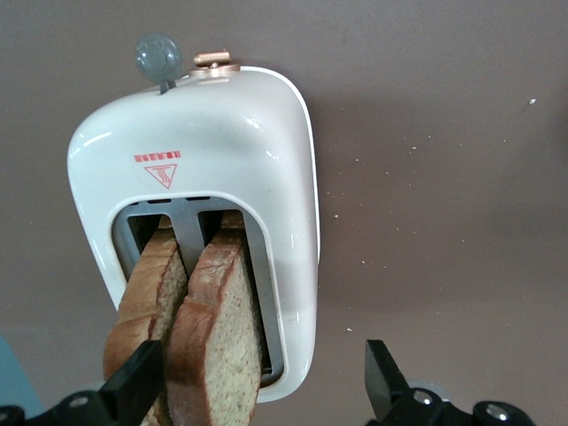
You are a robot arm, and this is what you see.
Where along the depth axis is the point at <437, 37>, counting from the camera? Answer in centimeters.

It's about 28.0 centimeters away.

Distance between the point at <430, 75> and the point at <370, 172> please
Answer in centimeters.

Roughly 9.8 centimeters.

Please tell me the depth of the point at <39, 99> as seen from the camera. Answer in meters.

Roughly 0.327 meters.

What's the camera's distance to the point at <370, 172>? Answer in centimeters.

Estimated at 33.5 centimeters.

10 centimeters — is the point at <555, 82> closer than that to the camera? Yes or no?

No

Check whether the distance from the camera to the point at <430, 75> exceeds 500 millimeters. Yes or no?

No

